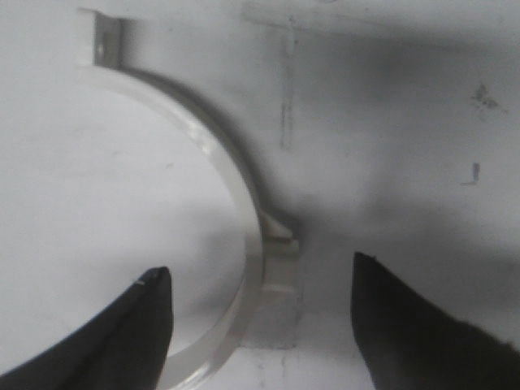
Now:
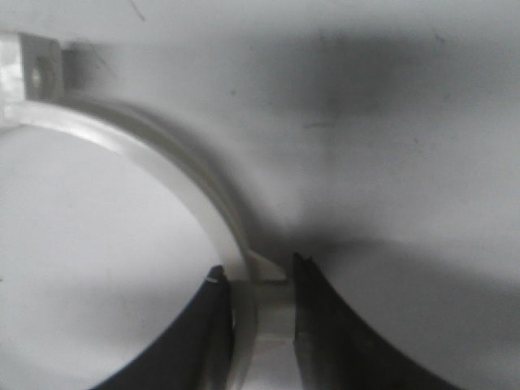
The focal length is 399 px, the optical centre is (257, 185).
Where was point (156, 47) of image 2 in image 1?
out of view
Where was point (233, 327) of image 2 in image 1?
on the gripper
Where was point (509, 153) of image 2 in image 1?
[27, 78]
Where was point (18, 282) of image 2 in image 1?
out of view
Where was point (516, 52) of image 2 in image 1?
out of view
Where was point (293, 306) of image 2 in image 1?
on the gripper
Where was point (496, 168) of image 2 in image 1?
[18, 91]
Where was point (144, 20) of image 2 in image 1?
out of view
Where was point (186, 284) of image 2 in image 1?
out of view
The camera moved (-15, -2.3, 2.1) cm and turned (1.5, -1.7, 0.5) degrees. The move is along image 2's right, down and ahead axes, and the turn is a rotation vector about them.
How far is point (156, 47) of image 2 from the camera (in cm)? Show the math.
In image 1: out of view, so can't triangulate
Estimated depth ≈ 11.8 cm
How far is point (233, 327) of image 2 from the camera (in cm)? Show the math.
In image 1: it moves with the camera, so can't triangulate
Estimated depth ≈ 8.1 cm
